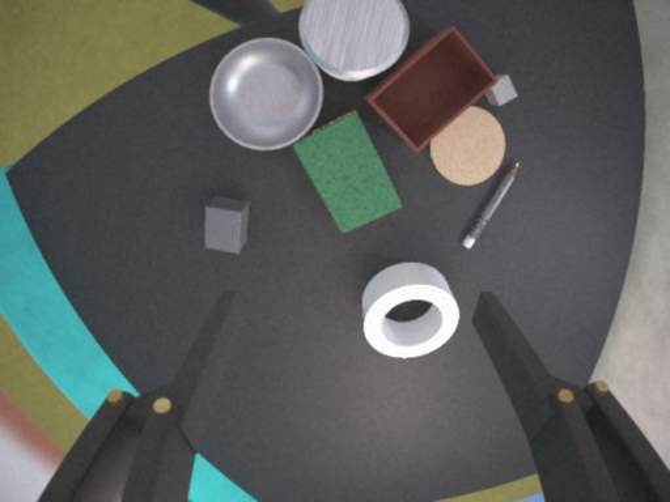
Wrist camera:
the block seen at (227, 224) to the can seen at (353, 35) dist: 226 mm
the spot at pixel (37, 196) camera range: 350 mm
the spot at pixel (361, 464) ↔ the sponge seen at (347, 171) distance: 682 mm
sensor-to-spot at pixel (207, 432) distance: 611 mm
depth of the sponge seen at (347, 171): 312 mm
which nearer the can seen at (353, 35) vs the block seen at (227, 224): The can
d(the bowl seen at (266, 93), the tray seen at (432, 88)): 166 mm
